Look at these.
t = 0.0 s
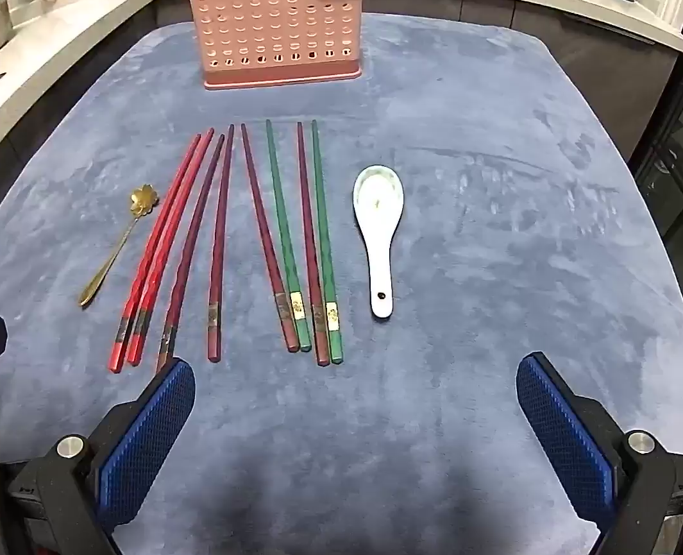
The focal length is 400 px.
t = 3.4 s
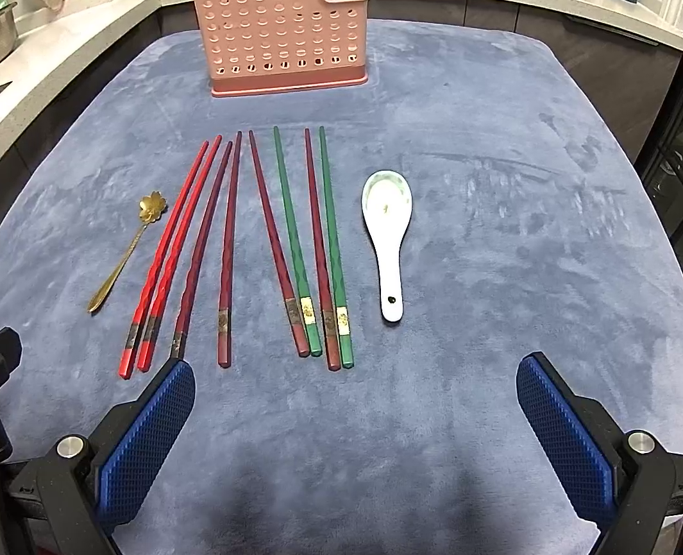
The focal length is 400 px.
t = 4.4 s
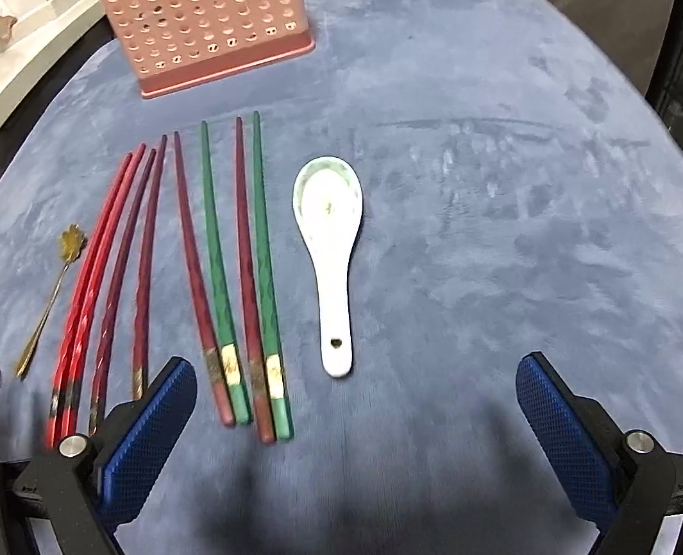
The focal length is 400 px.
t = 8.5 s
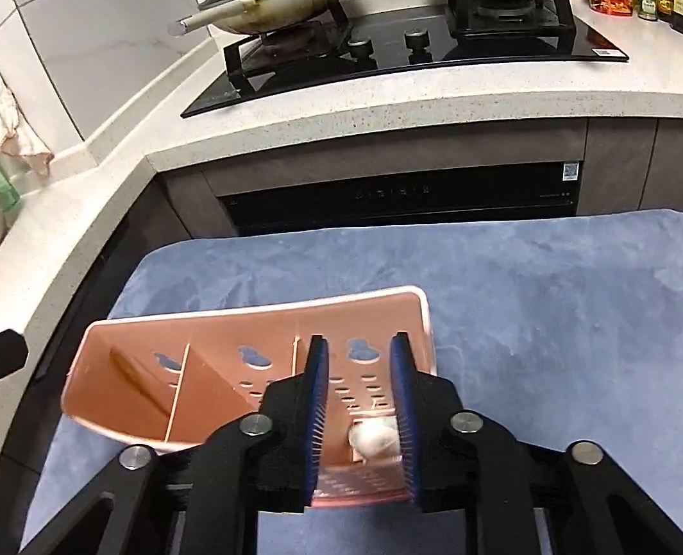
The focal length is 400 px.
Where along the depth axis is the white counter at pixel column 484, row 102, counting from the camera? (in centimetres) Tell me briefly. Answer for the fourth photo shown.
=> 43.6 centimeters.
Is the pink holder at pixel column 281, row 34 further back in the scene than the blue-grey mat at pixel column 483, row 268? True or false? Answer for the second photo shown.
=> True.
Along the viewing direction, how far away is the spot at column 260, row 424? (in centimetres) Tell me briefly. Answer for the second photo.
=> 21.8 centimeters.
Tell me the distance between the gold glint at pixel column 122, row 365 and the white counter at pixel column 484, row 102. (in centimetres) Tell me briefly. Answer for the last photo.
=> 46.8 centimeters
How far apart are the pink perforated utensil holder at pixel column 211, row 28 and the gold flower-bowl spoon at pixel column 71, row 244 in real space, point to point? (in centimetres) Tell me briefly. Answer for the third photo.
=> ~22.1 centimeters
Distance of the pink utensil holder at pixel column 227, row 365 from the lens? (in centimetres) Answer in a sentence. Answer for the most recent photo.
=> That's 21.3 centimeters.
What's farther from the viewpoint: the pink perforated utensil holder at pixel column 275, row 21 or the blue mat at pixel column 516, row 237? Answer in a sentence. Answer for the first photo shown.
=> The more distant is the pink perforated utensil holder.
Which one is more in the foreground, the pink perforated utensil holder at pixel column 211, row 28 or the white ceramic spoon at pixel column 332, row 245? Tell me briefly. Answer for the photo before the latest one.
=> Going with the white ceramic spoon.
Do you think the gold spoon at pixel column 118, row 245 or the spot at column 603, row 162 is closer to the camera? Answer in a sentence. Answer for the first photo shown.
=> That would be the gold spoon at pixel column 118, row 245.
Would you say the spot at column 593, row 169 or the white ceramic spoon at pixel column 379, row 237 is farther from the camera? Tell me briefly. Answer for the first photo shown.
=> Probably the spot at column 593, row 169.
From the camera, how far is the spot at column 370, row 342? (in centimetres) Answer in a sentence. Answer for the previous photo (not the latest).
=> The depth is 18.8 centimeters.
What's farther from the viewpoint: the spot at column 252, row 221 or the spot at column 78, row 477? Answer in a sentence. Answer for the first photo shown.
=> The spot at column 252, row 221 is further.
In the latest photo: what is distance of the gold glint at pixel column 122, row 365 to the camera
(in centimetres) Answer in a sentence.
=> The depth is 21.4 centimeters.
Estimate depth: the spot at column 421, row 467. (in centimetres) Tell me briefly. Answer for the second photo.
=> 20.0 centimeters from the camera.
